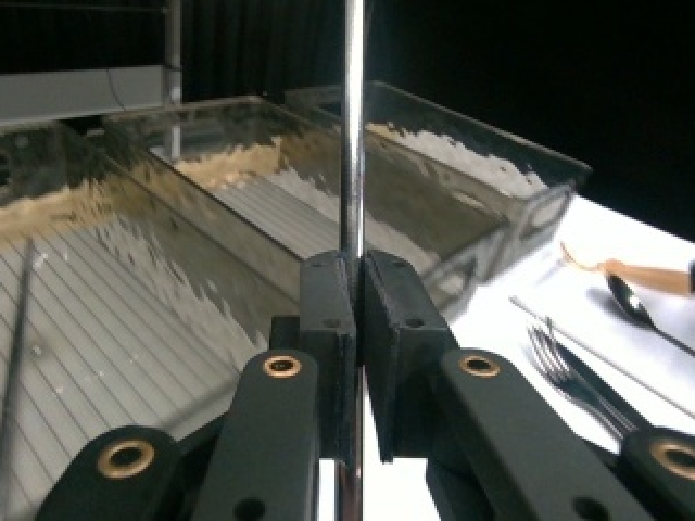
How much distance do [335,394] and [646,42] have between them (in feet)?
2.081

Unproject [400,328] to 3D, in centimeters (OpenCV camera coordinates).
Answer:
(0.8, 1.1, 7.8)

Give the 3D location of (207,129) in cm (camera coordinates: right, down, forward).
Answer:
(-12.5, -11.7, 41.0)

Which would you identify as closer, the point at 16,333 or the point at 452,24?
the point at 16,333

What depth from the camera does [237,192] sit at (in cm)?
43.8

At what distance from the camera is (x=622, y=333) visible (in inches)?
14.92

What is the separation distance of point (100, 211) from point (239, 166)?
0.167 m

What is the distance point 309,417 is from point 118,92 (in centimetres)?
187.6

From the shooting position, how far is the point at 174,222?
25.3 cm

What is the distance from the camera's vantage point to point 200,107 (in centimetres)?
39.5

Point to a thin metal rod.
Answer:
(350,153)

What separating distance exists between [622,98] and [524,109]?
0.117 metres

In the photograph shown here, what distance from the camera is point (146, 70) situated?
5.485 ft

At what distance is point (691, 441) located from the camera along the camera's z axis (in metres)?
0.061

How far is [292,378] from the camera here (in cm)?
6.7

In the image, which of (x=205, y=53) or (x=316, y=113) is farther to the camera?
(x=205, y=53)

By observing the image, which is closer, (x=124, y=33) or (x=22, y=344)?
(x=22, y=344)

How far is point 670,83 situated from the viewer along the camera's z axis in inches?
21.48
